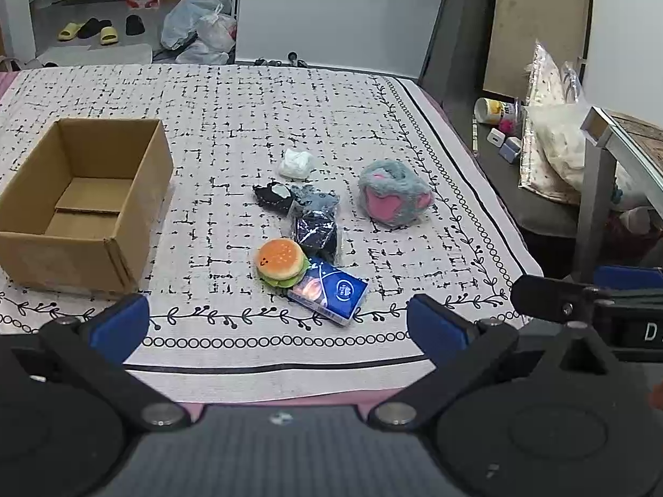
With respect to the blue tissue pack, is the cardboard box located at (71,220) on the right or the left as seen in the photo?
A: right
B: left
B
The gripper's maximum opening is 0.03 m. Is the blue tissue pack narrow enough to go between the fingers?
A: No
B: Yes
A
